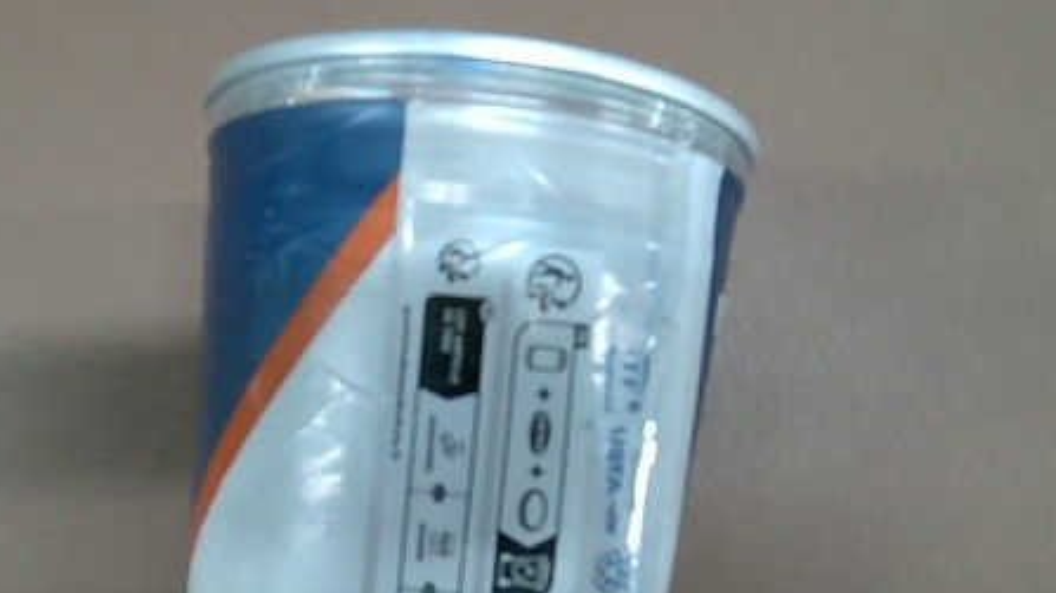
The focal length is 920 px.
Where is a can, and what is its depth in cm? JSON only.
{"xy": [468, 227], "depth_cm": 9.4}
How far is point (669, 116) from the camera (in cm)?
9.8
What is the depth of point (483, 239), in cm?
9.4
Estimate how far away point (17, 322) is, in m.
0.18
